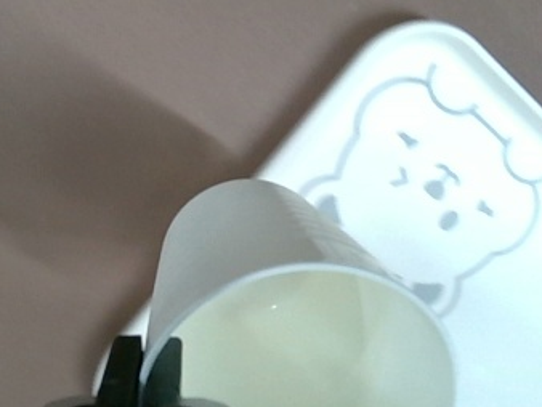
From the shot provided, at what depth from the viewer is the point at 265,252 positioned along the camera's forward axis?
14.0 cm

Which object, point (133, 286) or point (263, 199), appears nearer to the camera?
point (263, 199)

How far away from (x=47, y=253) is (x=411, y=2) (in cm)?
17.9

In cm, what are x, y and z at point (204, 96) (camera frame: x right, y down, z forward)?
(-2.6, -4.2, 24.3)

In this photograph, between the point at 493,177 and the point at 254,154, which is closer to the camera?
the point at 254,154

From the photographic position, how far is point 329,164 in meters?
0.26

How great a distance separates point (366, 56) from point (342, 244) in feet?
0.36

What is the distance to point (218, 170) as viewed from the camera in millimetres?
253

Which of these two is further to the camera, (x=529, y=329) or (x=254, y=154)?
(x=529, y=329)

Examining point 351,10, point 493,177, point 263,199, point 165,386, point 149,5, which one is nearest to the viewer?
point 165,386

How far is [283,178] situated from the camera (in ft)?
0.84

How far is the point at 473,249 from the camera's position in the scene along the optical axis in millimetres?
291

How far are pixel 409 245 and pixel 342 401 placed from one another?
0.11 meters

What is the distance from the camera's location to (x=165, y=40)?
0.762 feet

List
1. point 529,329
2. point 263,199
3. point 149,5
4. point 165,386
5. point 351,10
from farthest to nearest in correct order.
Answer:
1. point 529,329
2. point 351,10
3. point 149,5
4. point 263,199
5. point 165,386

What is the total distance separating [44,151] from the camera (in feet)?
0.76

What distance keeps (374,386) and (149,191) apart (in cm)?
11.6

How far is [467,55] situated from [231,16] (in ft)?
0.32

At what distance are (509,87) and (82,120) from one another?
174 mm

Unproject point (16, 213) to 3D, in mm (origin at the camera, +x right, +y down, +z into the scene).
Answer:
(-101, 4, 236)

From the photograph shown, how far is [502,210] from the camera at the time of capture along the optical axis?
28.8 centimetres

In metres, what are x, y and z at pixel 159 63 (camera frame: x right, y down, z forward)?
(-0.043, -0.054, 0.234)

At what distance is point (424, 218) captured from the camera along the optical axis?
0.28 meters
